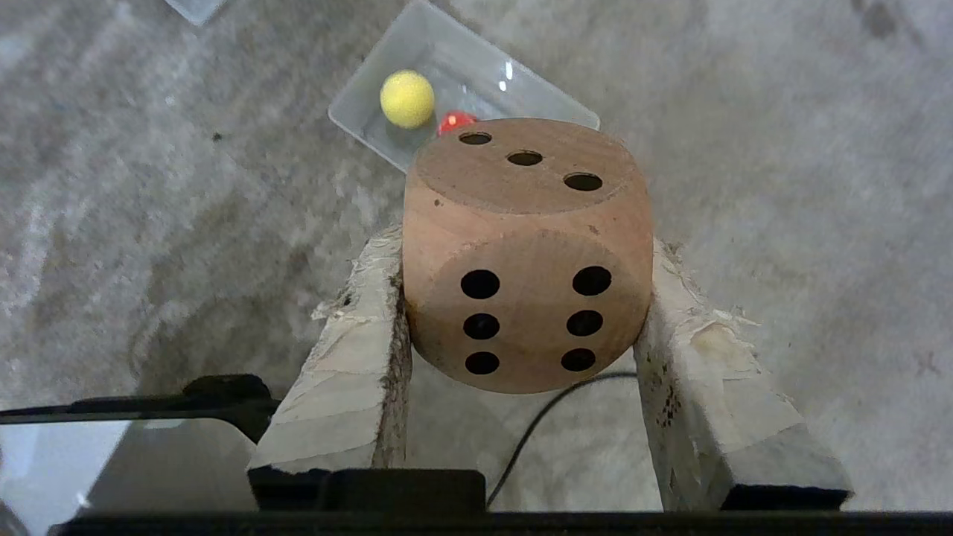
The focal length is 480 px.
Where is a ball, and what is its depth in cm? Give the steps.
Location: (405, 90)
Opposite edges: (407, 70), (407, 128)
Span in the image = 128 - 70 = 58 px
True span ≈ 6.7 cm
Distance = focal length · true span / span in the image = 480 · 6.7 / 58 = 55.4 cm
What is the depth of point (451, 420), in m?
0.584
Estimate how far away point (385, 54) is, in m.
0.597
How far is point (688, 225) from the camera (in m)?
0.583
